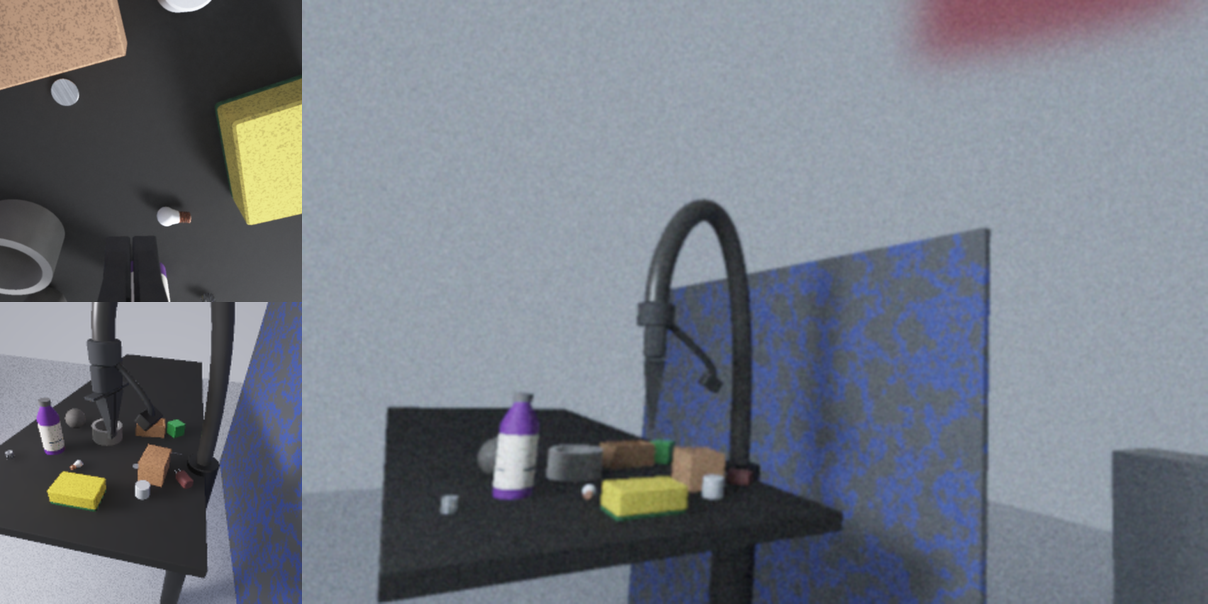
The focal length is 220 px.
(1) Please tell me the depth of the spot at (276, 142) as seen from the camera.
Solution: 16.5 centimetres
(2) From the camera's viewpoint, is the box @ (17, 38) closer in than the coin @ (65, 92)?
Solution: Yes
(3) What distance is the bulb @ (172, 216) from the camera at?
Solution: 23.1 centimetres
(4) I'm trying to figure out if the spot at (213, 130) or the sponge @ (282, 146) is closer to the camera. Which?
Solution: The sponge @ (282, 146)
